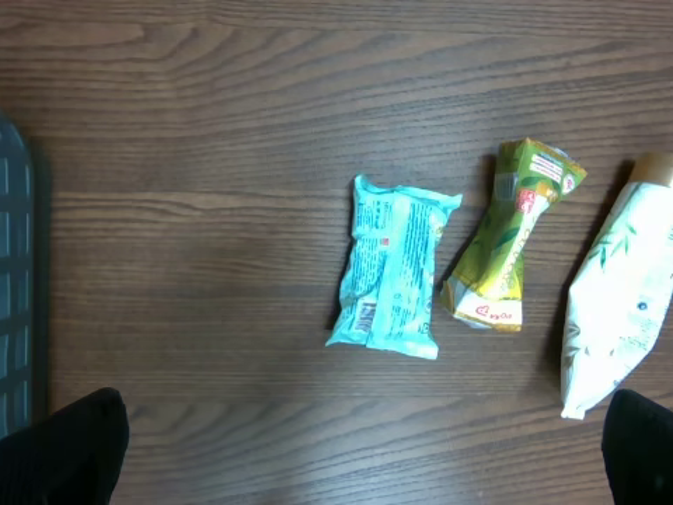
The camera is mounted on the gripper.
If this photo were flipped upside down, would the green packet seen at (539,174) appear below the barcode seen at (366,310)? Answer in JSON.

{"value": "yes"}

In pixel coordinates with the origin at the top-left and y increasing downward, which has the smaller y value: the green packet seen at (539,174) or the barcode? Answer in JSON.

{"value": "the green packet"}

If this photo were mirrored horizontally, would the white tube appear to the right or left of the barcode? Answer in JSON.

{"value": "left"}

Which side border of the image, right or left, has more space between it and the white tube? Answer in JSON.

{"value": "left"}

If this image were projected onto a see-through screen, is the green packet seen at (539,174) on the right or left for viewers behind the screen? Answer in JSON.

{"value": "left"}

